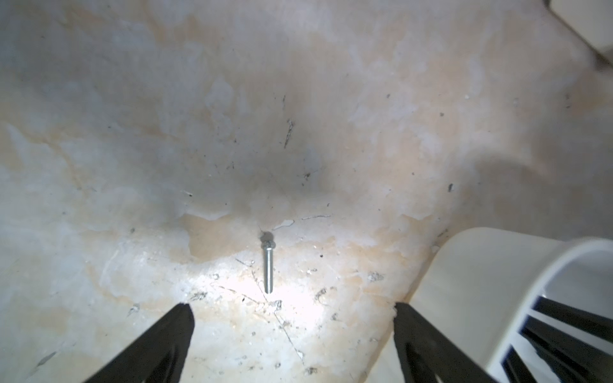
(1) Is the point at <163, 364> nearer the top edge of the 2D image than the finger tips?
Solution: no
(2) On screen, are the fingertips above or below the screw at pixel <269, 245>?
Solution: below
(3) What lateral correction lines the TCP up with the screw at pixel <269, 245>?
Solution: left by 1.8 cm
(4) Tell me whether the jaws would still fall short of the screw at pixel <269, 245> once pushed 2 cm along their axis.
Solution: yes
